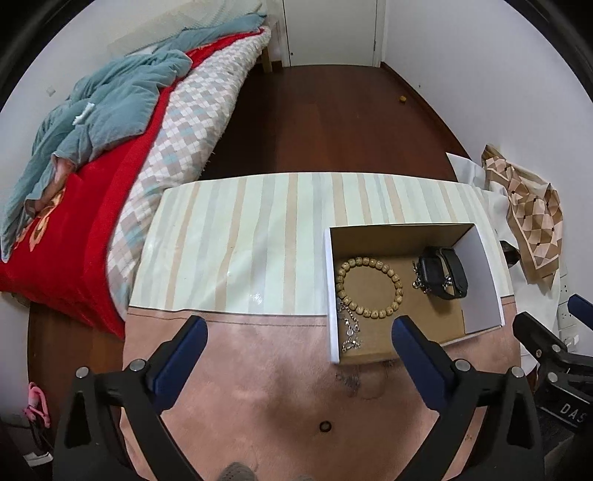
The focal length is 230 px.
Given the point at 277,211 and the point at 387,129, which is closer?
the point at 277,211

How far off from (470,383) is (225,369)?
9.01 inches

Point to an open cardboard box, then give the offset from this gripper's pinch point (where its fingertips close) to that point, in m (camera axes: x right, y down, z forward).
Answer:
(481,281), offset (0.196, -0.002, 0.052)

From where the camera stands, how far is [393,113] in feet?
3.699

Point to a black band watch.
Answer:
(443, 272)

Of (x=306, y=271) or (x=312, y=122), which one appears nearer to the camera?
(x=306, y=271)

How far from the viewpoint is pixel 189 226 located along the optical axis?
297 mm

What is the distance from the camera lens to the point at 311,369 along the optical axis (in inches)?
8.29

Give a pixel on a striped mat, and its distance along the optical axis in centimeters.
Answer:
(240,236), 28.3 centimeters

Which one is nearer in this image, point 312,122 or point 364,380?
point 364,380

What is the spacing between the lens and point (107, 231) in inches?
9.87

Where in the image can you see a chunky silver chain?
[416, 282]

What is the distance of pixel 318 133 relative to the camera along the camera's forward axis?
1.046m

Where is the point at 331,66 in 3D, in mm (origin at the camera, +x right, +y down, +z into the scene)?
(297, -1666, 1531)

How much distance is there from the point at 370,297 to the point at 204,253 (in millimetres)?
210

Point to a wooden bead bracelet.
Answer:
(371, 286)

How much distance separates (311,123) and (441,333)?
46.44 inches

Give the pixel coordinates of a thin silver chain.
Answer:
(350, 327)

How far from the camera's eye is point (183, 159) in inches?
14.70

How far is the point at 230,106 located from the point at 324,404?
669 mm

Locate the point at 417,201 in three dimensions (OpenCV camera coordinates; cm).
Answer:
(17.3, -7.1, 29.2)

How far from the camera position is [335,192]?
305 mm

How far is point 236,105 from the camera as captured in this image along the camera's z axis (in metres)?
1.250
